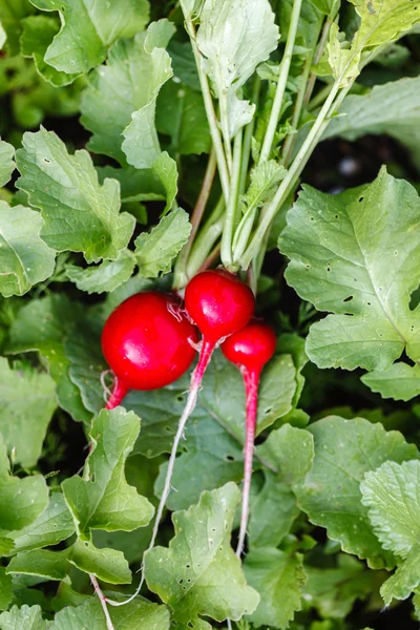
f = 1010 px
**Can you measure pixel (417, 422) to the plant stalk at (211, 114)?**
17.1cm

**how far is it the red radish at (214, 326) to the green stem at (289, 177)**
6.5cm

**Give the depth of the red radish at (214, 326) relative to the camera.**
40.0cm

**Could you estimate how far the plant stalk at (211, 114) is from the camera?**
39.4cm

